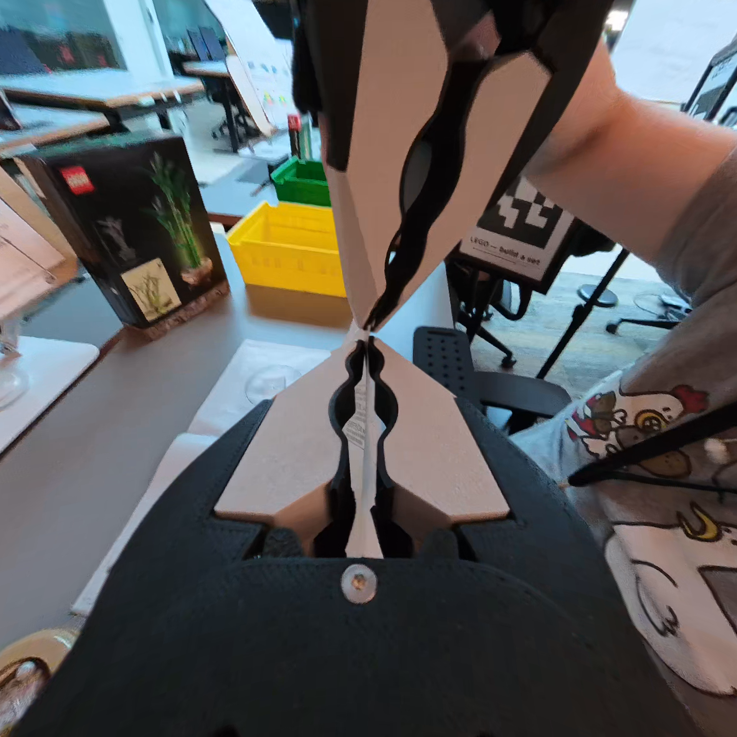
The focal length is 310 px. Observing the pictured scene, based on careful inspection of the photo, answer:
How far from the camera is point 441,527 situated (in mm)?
63

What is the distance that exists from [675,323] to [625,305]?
1.297 feet

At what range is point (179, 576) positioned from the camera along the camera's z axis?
0.055 meters

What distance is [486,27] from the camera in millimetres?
100

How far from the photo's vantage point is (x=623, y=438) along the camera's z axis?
30.8 centimetres

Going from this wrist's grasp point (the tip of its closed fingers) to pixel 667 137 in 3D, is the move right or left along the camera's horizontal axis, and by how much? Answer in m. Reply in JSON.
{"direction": "right", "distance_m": 0.244}

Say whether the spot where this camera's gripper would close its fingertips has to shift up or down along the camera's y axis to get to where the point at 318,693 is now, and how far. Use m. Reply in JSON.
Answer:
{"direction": "down", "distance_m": 0.056}

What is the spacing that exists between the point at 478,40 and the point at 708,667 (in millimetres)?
396

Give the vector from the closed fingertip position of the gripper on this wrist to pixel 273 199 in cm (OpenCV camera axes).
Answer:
(-29.8, -51.5, 81.8)

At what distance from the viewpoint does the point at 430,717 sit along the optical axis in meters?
0.038

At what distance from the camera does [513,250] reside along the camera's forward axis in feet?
2.222

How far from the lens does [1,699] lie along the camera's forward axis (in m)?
0.214

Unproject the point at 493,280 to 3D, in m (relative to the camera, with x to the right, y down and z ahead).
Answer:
(0.310, -0.219, 0.765)

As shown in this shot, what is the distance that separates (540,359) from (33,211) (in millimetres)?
1816

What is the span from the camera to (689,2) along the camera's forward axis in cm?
238.2

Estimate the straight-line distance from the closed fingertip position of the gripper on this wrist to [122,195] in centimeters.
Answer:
47.7

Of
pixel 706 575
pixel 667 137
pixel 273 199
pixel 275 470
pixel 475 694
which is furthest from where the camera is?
pixel 273 199

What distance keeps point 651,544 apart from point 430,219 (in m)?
0.331

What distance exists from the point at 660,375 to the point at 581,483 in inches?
5.13

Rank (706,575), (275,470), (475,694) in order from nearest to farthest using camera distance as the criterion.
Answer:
(475,694) → (275,470) → (706,575)

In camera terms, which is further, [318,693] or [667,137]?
[667,137]

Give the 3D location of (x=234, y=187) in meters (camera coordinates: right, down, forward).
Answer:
(-0.440, -0.596, 1.016)

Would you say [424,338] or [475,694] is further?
[424,338]

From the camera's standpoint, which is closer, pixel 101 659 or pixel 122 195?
pixel 101 659

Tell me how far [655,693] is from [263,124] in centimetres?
151.5

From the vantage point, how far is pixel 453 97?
3.83 inches

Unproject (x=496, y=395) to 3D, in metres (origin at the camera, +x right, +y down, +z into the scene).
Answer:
(0.259, 0.055, 0.626)
